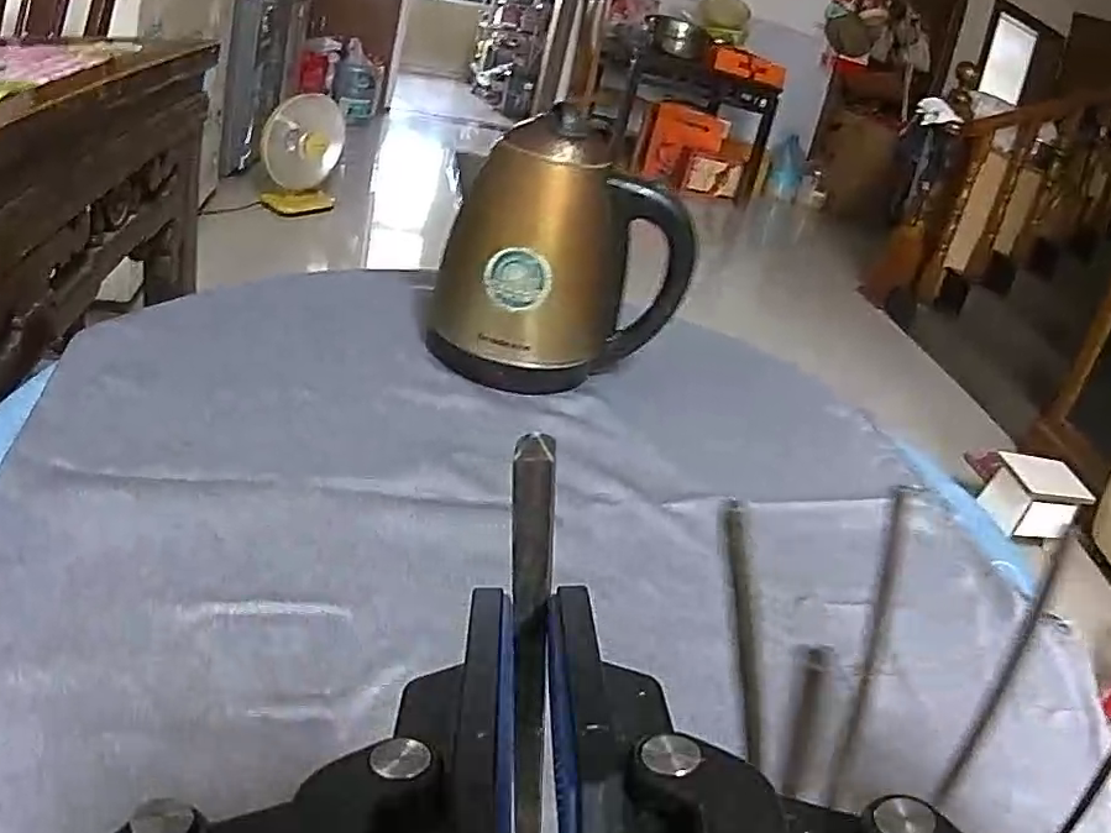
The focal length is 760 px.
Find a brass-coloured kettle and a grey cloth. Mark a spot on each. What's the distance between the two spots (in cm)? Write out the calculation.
Brass-coloured kettle: pixel (534, 260), depth ≈ 58.8 cm
Grey cloth: pixel (246, 512), depth ≈ 44.7 cm
Offset across the image ≈ 25.7 cm
Depth offset = 58.8 − 44.7 = 14.1 cm
Distance = √(offset across the image² + depth offset²) = √(25.7² + 14.1²) = 29.3 cm
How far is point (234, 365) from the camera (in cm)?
58.4
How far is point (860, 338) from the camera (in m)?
2.758
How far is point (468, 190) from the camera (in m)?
0.607
